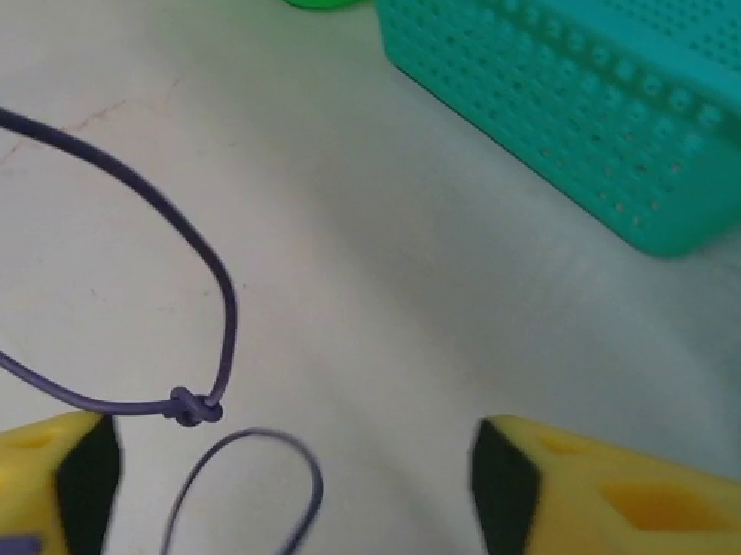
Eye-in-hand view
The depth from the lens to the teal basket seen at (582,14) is 192 mm.
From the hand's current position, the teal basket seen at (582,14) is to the right.
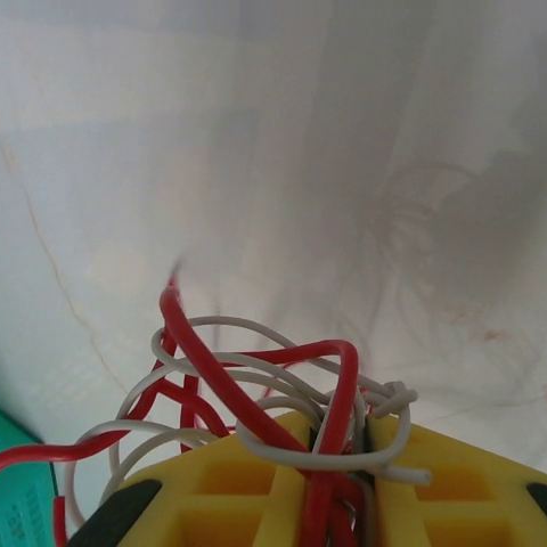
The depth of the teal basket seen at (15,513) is 278 mm.
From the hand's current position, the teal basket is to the left.
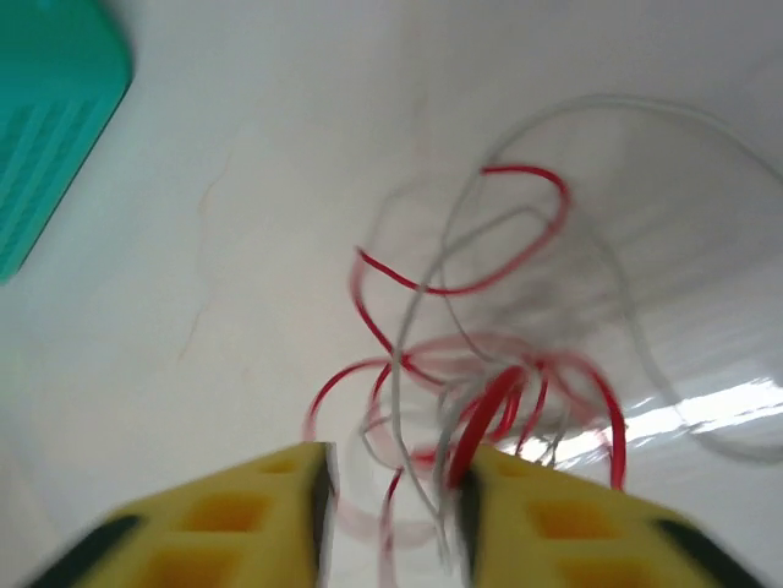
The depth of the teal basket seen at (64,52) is 168 mm.
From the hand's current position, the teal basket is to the left.
